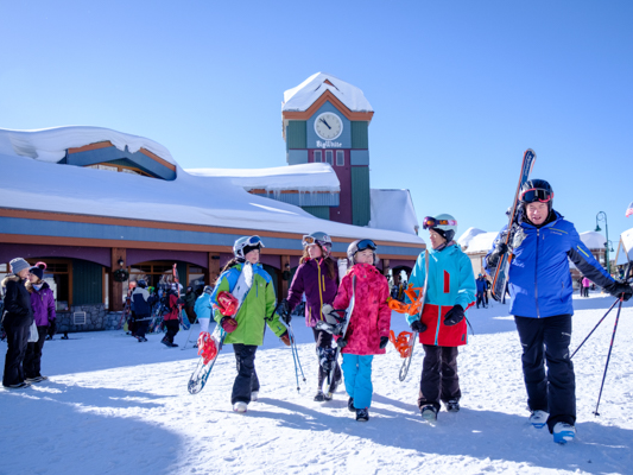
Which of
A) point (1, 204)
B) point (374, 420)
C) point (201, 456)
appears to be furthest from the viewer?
point (1, 204)

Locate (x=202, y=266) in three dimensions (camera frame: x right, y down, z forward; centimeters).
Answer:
(-405, 103, 1680)

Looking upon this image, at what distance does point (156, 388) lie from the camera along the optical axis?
532 cm

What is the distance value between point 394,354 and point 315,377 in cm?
209

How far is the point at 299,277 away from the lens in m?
4.91

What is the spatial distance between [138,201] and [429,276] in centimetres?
1461

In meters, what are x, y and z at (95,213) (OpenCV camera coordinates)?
(-6.63, -0.73, 14.14)

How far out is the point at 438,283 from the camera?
13.0ft

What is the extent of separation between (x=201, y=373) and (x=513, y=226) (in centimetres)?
310

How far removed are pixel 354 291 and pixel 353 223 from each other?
25413 millimetres

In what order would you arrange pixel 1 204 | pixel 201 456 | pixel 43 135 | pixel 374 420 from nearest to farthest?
pixel 201 456
pixel 374 420
pixel 1 204
pixel 43 135

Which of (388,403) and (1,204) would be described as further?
(1,204)

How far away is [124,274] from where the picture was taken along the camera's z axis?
14.4 metres

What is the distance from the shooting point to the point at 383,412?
4.06 m

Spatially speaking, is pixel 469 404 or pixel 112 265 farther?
pixel 112 265

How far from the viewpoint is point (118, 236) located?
47.7ft

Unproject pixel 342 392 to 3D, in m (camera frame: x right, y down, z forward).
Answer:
(0.27, 1.61, 4.95)

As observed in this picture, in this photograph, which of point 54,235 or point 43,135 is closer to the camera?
point 54,235

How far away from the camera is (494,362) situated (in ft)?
20.5

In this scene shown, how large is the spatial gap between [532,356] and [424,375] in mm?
839

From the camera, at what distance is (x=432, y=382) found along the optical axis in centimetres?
384

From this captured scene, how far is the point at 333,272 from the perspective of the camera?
4.88 metres

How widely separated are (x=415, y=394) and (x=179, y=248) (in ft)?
41.7
